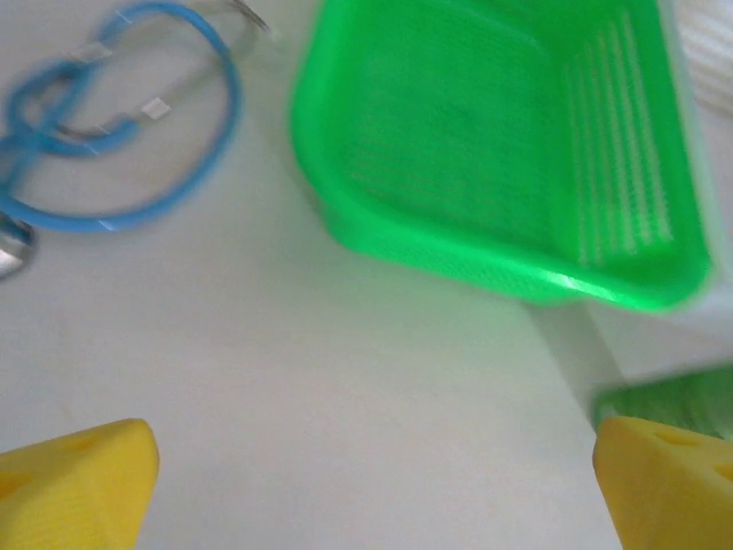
> Locate a blue stethoscope and estimate the distance from the camera (inches).
[115, 136], 11.2 in
> Report the point-to-point distance between pixel [435, 406] and pixel [304, 218]. [inches]
5.9 in
